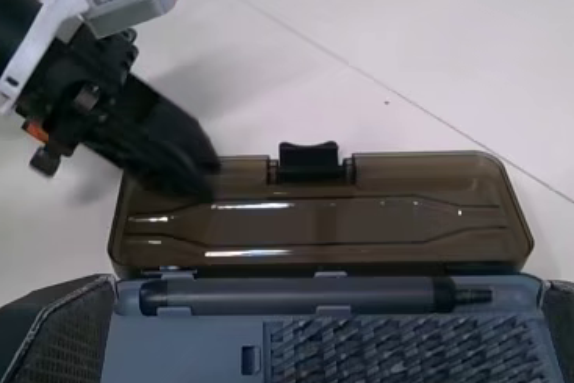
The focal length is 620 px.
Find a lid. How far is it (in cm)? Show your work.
Position in the image: (302, 211)
Endpoints: (117, 210), (518, 206)
Size in pixels = √((518 - 117)² + (210 - 206)²) = 401 px
True size ≈ 21.0 cm
Distance = focal length × true size / size in pixels = 620 × 21.0 / 401 = 32.5 cm
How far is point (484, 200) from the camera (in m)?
0.32
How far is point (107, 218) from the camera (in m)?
0.33
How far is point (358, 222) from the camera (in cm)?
31.8
